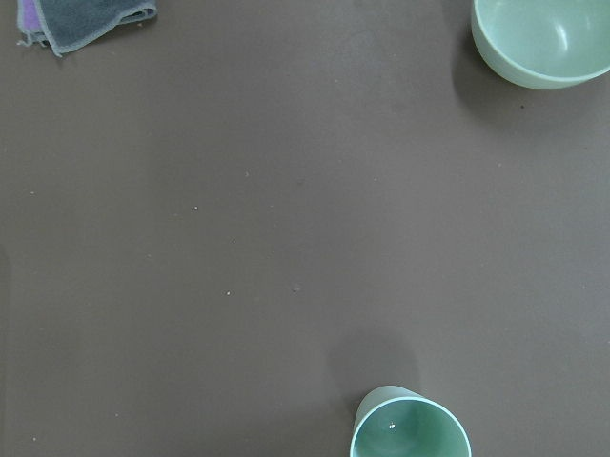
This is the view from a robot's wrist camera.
### how far is it the spot at pixel (137, 146) to the spot at pixel (10, 44)
I need it in centimetres. Answer in JSON.
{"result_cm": 16.6}

### For this photo, is the spot at pixel (10, 44) or the spot at pixel (540, 432) closer to the camera? Answer in JSON.
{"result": "spot at pixel (540, 432)"}

### Quick one: depth of the spot at pixel (137, 146), in centimetres? Answer in JSON.
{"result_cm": 40.3}

### Depth reading at the spot at pixel (160, 437), in centimetres? Answer in JSON.
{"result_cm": 36.8}

